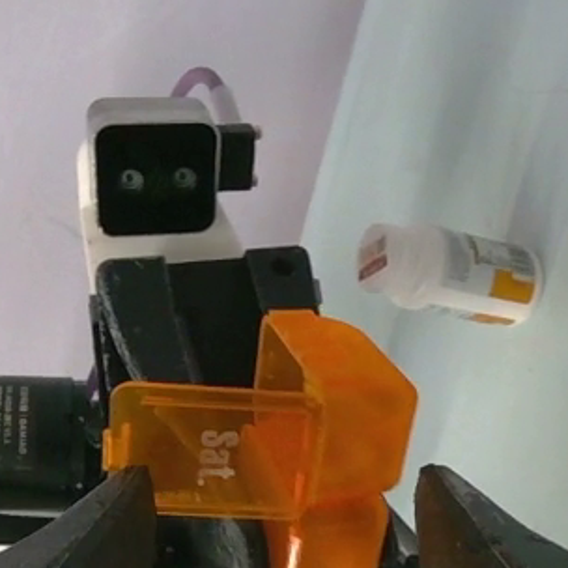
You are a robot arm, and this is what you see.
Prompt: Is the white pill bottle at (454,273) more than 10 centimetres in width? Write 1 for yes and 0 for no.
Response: 0

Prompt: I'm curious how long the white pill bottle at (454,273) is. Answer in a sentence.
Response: The real-world length of the white pill bottle at (454,273) comes to approximately 11.1 centimetres.

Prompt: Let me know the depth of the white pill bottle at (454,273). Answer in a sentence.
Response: Relative to the camera, the white pill bottle at (454,273) sits at a depth of 45.0 centimetres.

